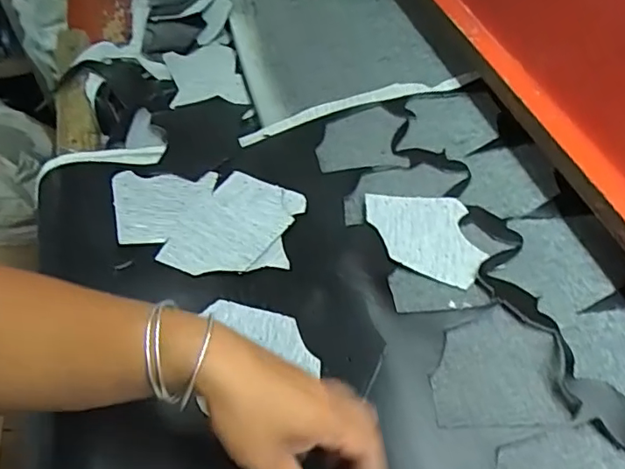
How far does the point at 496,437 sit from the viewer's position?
422mm

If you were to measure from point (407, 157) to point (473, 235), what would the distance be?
12.4 centimetres

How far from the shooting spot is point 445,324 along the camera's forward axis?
0.486 meters

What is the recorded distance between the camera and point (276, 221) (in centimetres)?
55.9

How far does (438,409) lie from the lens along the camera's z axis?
44.3 cm

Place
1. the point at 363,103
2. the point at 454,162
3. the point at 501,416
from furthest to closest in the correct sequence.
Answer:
the point at 363,103 > the point at 454,162 > the point at 501,416

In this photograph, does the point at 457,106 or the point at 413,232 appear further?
the point at 457,106

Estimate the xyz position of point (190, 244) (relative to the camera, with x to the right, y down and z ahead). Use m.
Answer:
(-0.118, 0.010, 0.541)

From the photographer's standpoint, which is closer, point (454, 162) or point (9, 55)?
point (454, 162)

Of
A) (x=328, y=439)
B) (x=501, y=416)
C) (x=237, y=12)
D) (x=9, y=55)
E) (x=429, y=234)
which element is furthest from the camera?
(x=9, y=55)

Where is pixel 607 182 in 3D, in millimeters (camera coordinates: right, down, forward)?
(263, -46, 497)

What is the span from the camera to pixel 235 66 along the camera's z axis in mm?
772

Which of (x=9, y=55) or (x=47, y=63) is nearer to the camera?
(x=47, y=63)

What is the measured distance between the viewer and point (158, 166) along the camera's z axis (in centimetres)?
60.1

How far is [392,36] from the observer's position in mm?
765

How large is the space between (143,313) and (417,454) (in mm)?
224

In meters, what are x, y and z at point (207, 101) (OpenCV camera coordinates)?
(-0.132, -0.167, 0.700)

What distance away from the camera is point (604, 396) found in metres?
0.426

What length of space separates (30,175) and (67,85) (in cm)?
96.3

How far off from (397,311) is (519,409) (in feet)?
0.414

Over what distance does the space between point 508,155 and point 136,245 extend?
1.345 feet

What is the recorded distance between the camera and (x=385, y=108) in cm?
67.2

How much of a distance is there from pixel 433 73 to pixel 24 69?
4.265 feet
